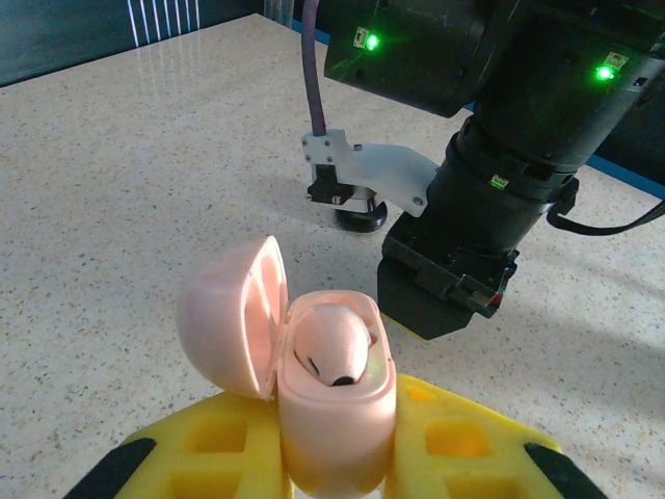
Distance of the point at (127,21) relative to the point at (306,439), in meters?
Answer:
approx 0.609 m
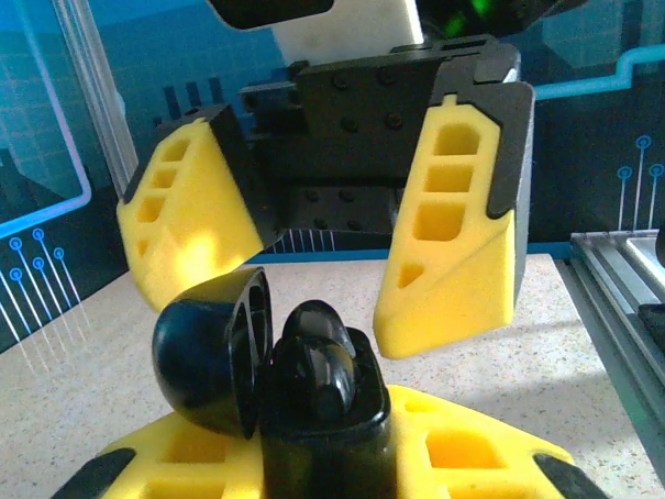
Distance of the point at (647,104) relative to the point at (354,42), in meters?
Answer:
approx 0.565 m
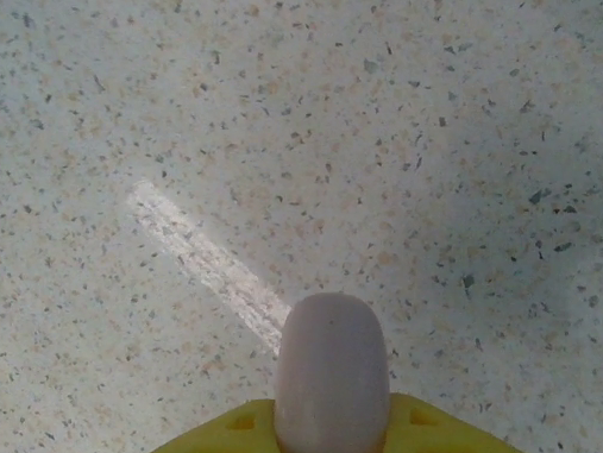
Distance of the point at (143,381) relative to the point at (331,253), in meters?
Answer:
approx 0.104 m
